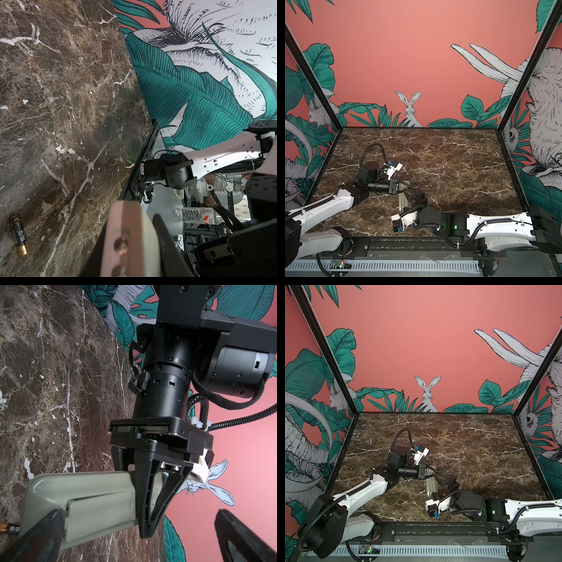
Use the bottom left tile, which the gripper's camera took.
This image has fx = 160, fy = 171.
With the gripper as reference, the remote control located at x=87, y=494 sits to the left.
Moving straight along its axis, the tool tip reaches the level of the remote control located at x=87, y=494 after 2.0 cm.
